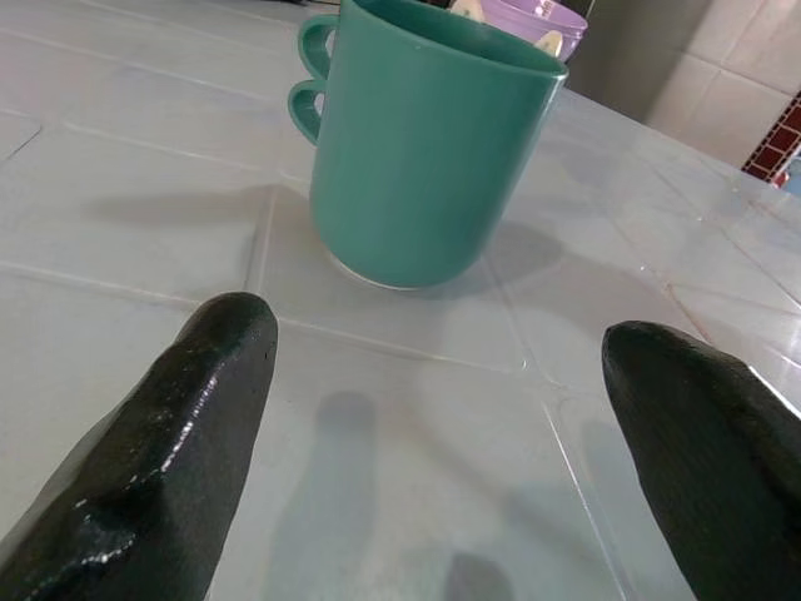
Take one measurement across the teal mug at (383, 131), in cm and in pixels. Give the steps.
True size ≈ 10.0 cm
Endpoints: (292, 90), (512, 190)
Apparent size = sqrt((512 - 292)^2 + (190 - 90)^2) = 242 px
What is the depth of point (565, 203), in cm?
33.3
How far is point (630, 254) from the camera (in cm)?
29.9
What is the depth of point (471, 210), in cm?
18.5
